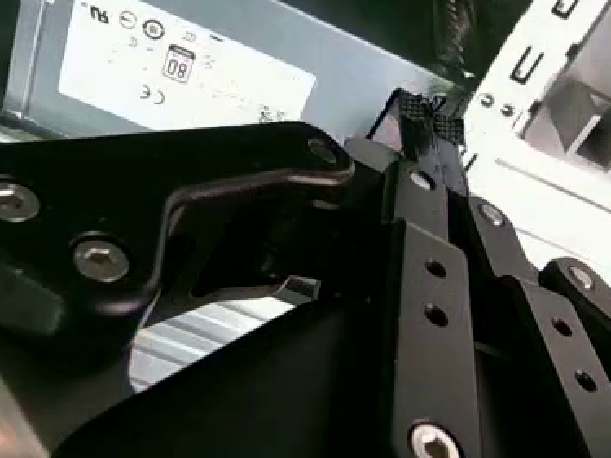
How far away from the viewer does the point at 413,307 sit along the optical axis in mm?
83

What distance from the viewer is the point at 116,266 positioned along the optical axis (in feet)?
0.24

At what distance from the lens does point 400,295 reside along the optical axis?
0.275ft

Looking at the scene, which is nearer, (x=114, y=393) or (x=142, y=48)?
(x=114, y=393)

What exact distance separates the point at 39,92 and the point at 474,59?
0.485 feet

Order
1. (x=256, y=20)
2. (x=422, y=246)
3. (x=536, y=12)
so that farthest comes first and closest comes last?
(x=256, y=20) > (x=536, y=12) > (x=422, y=246)

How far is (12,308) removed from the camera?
2.79 inches

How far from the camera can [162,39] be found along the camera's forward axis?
0.672ft

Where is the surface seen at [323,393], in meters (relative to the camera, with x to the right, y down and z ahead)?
(0.002, 0.019, 0.076)

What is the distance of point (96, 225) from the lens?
0.08 m

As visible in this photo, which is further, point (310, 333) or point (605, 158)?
point (605, 158)

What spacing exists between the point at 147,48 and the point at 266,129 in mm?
110

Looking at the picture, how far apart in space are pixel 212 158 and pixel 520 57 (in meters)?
0.11

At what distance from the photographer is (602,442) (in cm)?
7.2

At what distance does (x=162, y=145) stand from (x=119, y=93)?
0.13 meters

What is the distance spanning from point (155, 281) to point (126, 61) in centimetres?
15.4

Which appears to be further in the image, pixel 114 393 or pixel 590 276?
pixel 590 276

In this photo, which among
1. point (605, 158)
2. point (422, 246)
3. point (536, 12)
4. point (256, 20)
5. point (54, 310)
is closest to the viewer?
point (54, 310)

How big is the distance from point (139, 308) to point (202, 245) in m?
0.03

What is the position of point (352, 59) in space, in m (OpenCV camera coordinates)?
(0.015, -0.053, 0.199)

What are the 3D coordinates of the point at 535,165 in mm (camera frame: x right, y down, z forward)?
(142, -39, 385)

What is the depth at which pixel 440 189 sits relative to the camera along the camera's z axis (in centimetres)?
12.9

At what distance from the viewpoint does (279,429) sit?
0.07 meters
